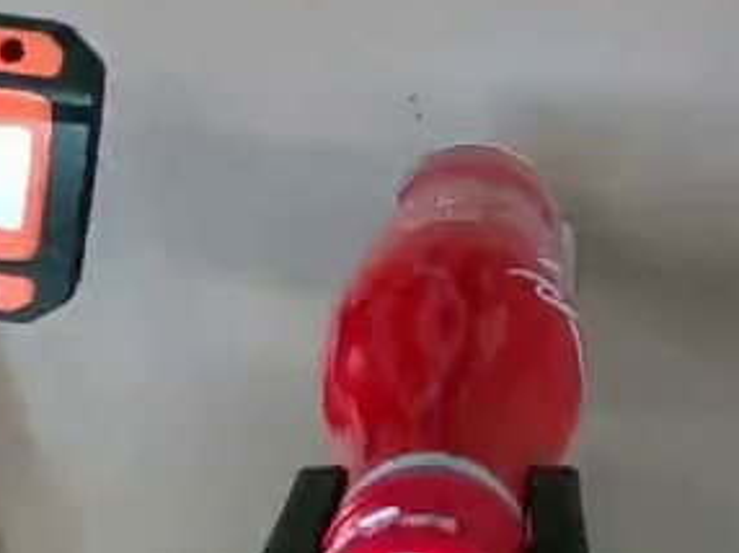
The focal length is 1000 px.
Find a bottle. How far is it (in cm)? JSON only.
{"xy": [453, 363], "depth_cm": 16.6}
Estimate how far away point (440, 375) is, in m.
0.163
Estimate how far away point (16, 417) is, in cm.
67.1
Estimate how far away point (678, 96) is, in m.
0.433
